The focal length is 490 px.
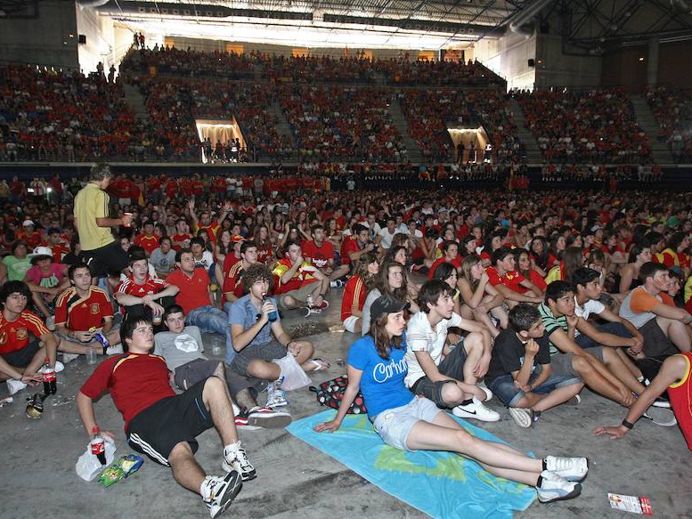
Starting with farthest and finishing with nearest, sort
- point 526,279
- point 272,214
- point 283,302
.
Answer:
point 272,214 > point 283,302 > point 526,279

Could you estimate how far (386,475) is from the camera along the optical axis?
3.81 metres

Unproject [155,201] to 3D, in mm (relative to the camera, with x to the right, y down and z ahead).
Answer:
(-7834, -2380, 20334)

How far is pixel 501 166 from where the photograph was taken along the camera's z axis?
92.3ft

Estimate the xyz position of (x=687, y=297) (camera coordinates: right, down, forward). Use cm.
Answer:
(448, 50, 646)

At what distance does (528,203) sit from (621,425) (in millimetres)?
14241

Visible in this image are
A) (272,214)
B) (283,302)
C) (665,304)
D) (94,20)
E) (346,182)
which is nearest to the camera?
(665,304)

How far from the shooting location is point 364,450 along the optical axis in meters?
4.13

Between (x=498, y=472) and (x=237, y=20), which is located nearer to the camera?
(x=498, y=472)

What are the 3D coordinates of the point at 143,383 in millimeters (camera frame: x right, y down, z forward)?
(-1584, 971, 3877)

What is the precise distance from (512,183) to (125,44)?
33.7m

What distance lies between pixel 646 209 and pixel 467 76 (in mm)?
29597

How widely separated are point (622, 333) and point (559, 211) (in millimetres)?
11158

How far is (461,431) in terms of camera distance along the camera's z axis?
3.51 m

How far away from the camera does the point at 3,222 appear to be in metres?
11.7

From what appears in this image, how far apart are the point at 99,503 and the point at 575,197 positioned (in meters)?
20.4

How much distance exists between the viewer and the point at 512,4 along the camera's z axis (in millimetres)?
36444

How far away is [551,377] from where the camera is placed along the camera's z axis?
15.7 ft

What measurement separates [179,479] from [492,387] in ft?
9.79

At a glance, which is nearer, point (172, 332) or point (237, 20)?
point (172, 332)

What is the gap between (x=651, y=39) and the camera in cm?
3643

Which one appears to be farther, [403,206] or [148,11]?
[148,11]

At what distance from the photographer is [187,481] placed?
134 inches
